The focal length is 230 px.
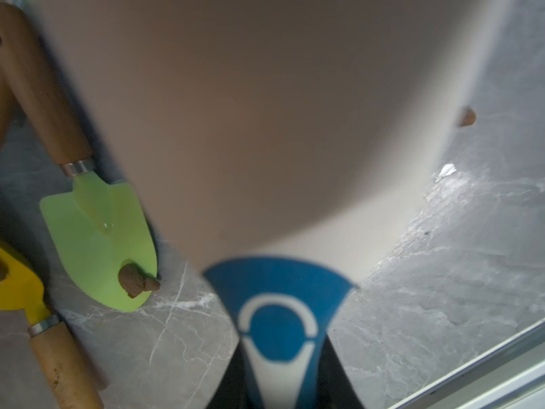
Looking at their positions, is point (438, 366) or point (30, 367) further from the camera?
point (30, 367)

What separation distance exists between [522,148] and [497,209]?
0.118 feet

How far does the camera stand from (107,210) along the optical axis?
175 millimetres

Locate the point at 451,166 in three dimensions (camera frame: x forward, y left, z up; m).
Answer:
(0.135, -0.111, 0.022)

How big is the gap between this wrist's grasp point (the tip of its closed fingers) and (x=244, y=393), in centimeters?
3.2

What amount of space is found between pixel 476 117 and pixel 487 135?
0.013 meters

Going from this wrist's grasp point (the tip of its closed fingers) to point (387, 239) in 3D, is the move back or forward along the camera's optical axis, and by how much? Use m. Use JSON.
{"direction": "forward", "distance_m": 0.052}

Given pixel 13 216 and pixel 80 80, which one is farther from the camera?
pixel 13 216

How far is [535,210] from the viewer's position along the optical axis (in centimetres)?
13.3

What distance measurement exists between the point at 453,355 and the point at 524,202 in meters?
0.112

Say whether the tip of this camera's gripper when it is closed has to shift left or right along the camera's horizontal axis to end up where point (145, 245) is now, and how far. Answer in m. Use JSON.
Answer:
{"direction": "left", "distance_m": 0.099}

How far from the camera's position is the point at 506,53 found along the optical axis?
0.118 m

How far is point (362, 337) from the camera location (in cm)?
17.1

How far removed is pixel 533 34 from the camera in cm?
11.4

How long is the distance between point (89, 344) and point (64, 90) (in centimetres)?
19.4

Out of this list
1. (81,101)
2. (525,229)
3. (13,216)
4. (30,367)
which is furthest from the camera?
(30,367)

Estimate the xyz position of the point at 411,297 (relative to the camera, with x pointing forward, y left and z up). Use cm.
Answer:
(15.8, -9.9, -6.1)

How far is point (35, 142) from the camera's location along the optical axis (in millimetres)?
174

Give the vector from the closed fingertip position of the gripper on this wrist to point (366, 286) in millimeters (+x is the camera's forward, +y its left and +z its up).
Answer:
(65, -62, -6)

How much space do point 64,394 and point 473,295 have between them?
0.312 metres

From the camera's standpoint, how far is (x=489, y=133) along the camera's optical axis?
12.8cm

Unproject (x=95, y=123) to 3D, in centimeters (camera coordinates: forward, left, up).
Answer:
(16.4, 12.1, 5.2)

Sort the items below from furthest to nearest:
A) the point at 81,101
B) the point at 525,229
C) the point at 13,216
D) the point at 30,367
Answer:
1. the point at 30,367
2. the point at 13,216
3. the point at 81,101
4. the point at 525,229

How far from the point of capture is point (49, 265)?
0.650 ft

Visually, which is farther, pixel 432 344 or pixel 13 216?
pixel 13 216

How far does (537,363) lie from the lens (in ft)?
0.514

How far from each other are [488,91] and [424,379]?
192mm
